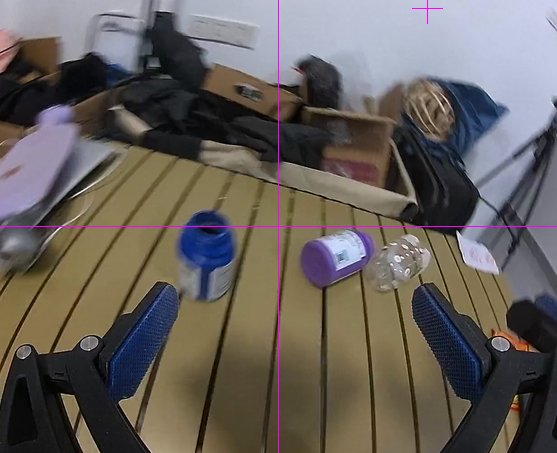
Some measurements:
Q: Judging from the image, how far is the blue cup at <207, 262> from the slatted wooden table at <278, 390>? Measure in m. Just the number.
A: 0.149
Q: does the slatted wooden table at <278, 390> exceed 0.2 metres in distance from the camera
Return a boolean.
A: true
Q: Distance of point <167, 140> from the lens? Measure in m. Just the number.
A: 0.534
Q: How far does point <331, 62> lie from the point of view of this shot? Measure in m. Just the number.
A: 0.735
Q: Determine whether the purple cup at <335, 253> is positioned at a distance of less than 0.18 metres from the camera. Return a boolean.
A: false
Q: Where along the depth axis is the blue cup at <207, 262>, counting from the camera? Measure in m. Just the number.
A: 0.259
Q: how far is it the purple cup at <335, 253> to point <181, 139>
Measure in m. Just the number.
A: 0.398
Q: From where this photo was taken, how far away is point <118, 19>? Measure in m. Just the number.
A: 0.710
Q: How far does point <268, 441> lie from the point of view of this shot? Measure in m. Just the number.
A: 0.205
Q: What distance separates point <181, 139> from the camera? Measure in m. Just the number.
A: 0.530
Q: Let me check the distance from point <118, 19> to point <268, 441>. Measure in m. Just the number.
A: 1.268
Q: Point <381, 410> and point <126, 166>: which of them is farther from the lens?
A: point <126, 166>
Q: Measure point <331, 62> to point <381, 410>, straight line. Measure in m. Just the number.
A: 0.866
